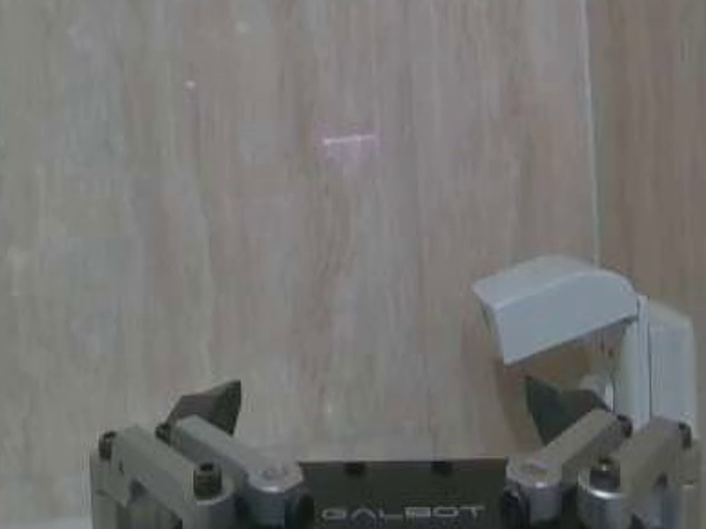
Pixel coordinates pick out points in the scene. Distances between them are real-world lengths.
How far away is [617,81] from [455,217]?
0.168m

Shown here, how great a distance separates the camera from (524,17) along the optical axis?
54.1 cm

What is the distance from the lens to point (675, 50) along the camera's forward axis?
43.8 centimetres

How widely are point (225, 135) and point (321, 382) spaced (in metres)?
0.189

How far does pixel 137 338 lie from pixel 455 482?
46.2 centimetres

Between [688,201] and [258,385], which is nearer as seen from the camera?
[688,201]

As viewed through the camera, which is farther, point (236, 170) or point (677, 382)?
point (236, 170)

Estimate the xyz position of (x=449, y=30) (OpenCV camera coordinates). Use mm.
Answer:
(89, -163, 537)

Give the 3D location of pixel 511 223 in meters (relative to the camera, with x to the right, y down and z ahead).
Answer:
(0.145, -0.029, 0.542)

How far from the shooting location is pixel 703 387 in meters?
0.440

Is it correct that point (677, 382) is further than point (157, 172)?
No

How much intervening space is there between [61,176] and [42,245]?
50 millimetres

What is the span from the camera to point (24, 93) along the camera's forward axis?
518mm

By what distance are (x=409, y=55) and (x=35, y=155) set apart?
342mm

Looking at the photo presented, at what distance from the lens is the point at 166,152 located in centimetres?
53.1

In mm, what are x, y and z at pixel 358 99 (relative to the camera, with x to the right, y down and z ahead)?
(4, -114, 536)

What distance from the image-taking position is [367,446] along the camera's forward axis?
548mm

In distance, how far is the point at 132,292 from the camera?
21.18 inches

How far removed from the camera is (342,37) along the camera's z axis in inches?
20.97

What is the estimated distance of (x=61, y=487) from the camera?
542mm

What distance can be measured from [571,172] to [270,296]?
0.291 meters
